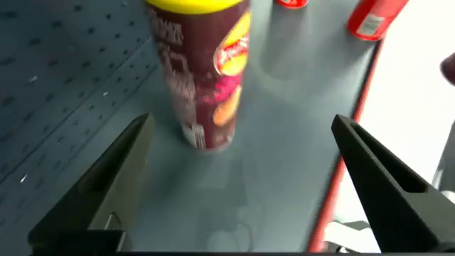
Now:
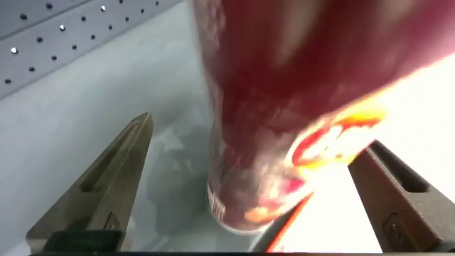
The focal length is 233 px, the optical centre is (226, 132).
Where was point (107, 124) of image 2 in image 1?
[182, 156]
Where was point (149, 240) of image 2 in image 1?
[252, 234]
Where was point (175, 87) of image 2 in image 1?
hidden
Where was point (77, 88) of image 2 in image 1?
hidden
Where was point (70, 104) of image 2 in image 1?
hidden
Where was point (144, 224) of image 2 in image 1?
[244, 224]
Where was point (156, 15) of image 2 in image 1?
hidden
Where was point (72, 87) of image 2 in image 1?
hidden
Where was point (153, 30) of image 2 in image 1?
hidden
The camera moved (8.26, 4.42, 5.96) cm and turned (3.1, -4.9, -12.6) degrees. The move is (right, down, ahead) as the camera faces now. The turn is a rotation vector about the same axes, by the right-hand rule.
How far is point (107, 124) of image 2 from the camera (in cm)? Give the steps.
Match in image 1: (182, 156)
Lens distortion: small
With the camera's turn undone = (182, 156) rotated by (-3.1, 4.9, 12.6) degrees = (197, 160)
Parallax in x = 197 - 107 = 90 px
Pixels from centre = 197 - 226 = -29 px
Depth = (focal length · move right - pixels from centre · move ahead) / parallax = (233 · 8.26 - (-29) · 5.96) / 90 = (1924.58 - (-172.84)) / 90 = 2097.42 / 90 = 23.3 cm
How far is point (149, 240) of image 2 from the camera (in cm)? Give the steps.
Match in image 1: (252, 234)
Lens distortion: small
With the camera's turn undone = (252, 234) rotated by (-3.1, 4.9, 12.6) degrees = (248, 256)
Parallax in x = 248 - 149 = 99 px
Pixels from centre = 248 - 226 = 22 px
Depth = (focal length · move right - pixels from centre · move ahead) / parallax = (233 · 8.26 - 22 · 5.96) / 99 = (1924.58 - 131.12) / 99 = 1793.46 / 99 = 18.1 cm
